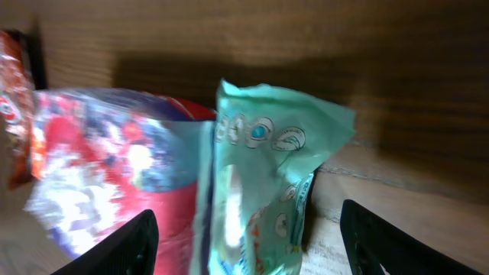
How much more must the gripper move forward for its fingers to be level with the snack at pixel [283, 129]? Use a full sentence. The forward offset of the snack at pixel [283, 129] from the gripper's fingertips along the tool axis is 2.4 cm.
How far does the snack at pixel [283, 129] sit to either side of the jaws? Use a full sentence. I need to move sideways to line up with the snack at pixel [283, 129], and the move is 1.7 cm to the right.
